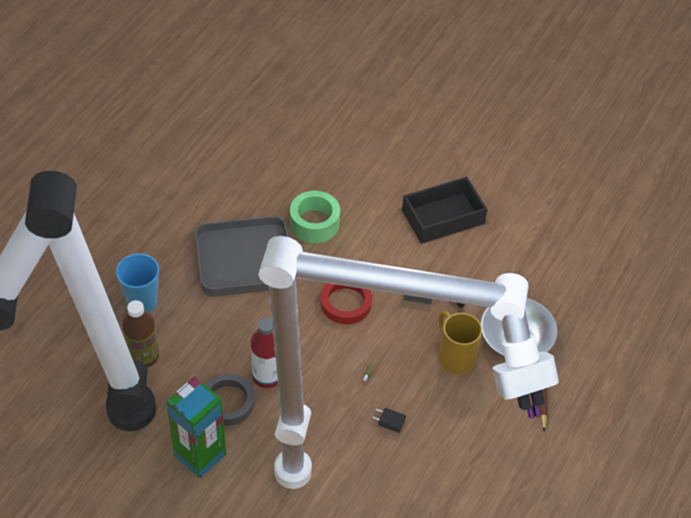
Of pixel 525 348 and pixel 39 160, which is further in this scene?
pixel 39 160

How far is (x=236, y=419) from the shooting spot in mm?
2427

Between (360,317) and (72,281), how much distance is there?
0.71m

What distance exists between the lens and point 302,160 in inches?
112.78

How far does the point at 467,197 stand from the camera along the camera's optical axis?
9.203 feet

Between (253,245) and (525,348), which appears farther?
(253,245)

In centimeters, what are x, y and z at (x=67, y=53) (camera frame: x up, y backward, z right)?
(49.7, -305.0, -67.3)

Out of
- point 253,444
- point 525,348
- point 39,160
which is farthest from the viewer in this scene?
point 39,160

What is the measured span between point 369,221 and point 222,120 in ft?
1.47

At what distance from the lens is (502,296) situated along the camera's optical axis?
1985 mm

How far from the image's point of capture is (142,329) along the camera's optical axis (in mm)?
2417

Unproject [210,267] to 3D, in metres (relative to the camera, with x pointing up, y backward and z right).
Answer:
(-0.018, -2.668, -0.286)

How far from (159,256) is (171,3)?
2.642 ft

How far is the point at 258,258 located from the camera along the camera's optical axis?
2.69 m

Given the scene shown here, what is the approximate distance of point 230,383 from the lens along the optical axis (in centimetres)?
248.7

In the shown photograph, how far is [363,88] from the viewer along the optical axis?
301.3 cm

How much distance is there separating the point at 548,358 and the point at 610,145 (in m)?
1.04

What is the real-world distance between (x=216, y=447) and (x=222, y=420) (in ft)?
0.26

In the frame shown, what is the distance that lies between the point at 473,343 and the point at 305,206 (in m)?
0.53

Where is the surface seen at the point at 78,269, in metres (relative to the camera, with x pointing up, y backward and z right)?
(-0.017, -2.046, -0.433)

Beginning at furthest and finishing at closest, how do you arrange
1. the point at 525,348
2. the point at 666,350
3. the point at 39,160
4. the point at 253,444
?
the point at 39,160, the point at 666,350, the point at 253,444, the point at 525,348

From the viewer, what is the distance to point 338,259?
74.51 inches
